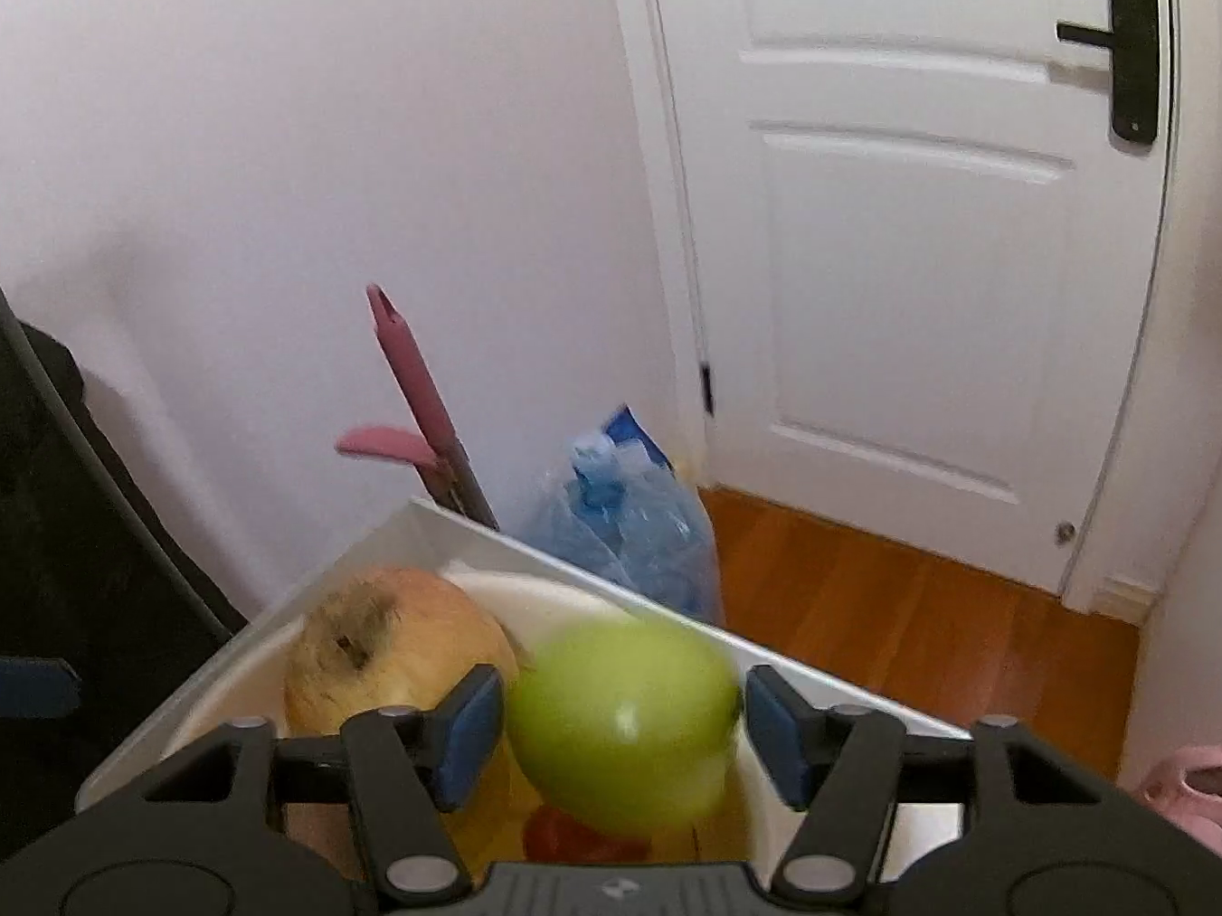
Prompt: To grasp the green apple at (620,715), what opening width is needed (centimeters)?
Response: 4.5 centimeters

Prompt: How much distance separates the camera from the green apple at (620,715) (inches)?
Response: 4.6 inches

